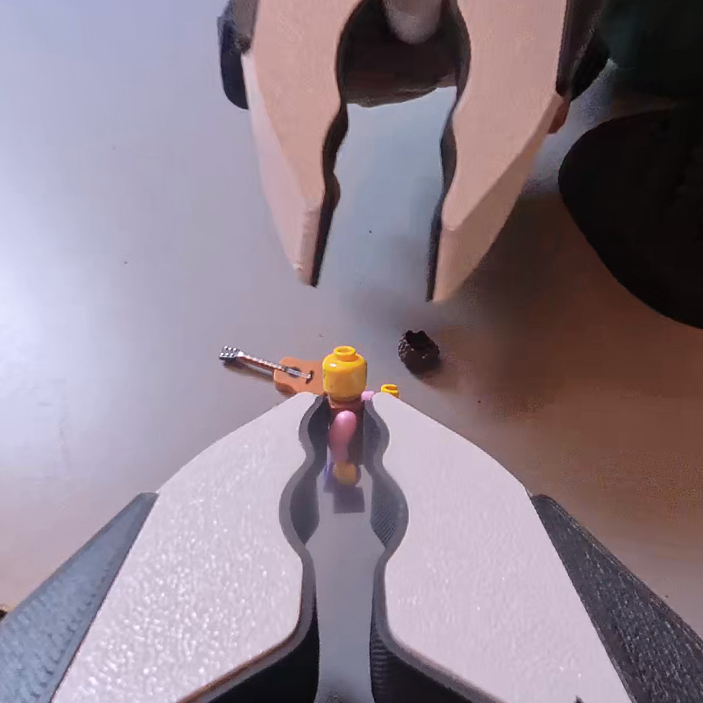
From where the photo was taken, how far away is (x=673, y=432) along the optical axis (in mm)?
199

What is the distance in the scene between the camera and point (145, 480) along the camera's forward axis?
169 millimetres

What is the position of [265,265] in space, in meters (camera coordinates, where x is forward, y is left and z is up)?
(0.234, 0.034, 0.031)

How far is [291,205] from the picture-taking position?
0.156 meters

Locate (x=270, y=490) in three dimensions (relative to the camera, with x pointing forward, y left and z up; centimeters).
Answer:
(9.4, 1.4, -2.4)

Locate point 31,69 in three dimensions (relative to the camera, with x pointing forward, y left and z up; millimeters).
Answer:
(305, 155, 132)

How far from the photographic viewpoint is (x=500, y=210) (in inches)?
6.16

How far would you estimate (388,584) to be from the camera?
0.075 m

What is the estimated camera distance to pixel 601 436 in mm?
195

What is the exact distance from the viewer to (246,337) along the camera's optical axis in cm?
21.0

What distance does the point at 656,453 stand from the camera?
19.3 centimetres

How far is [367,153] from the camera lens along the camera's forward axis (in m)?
0.288
